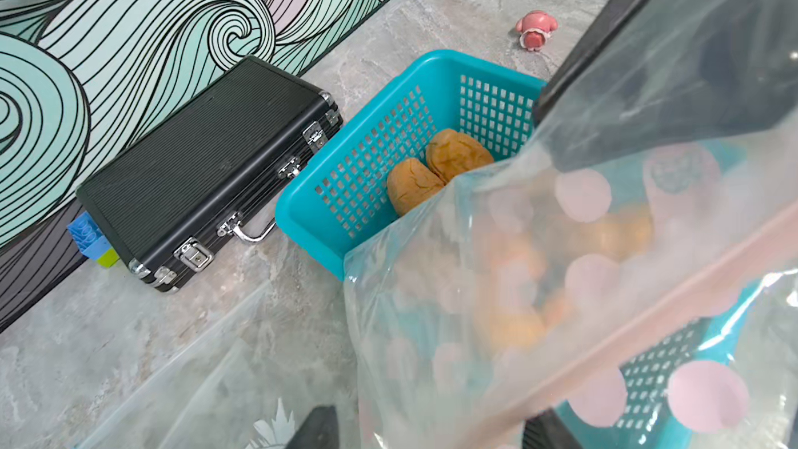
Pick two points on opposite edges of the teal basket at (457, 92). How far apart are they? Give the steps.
True size ≈ 26.9 cm
Edge pixels: (298, 244), (510, 70)
Size in pixels = √((510 − 298)² + (244 − 70)²) = 274 px
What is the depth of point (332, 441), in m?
0.09
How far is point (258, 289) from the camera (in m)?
0.45
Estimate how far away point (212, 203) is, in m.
0.45
